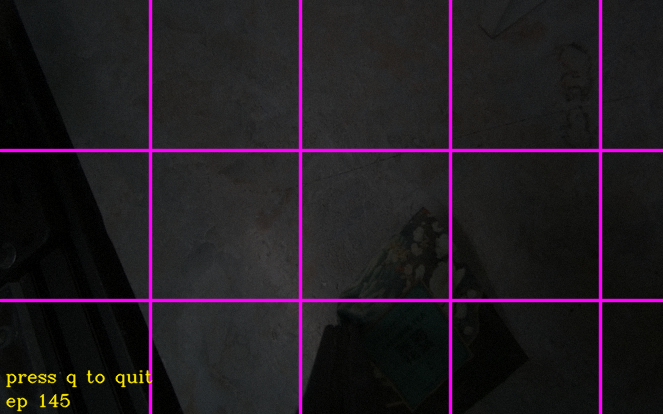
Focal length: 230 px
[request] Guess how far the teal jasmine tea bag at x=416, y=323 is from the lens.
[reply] 9.5 cm
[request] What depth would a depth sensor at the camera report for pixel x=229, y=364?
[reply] 13.2 cm
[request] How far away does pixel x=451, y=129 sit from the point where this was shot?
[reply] 12.8 cm
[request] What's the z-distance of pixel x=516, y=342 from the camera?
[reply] 10.9 cm
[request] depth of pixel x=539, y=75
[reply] 12.4 cm
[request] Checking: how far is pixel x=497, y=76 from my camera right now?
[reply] 12.7 cm
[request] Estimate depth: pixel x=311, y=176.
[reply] 13.7 cm
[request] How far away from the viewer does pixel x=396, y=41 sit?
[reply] 13.9 cm
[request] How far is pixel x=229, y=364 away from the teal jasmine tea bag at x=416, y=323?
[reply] 10.8 cm
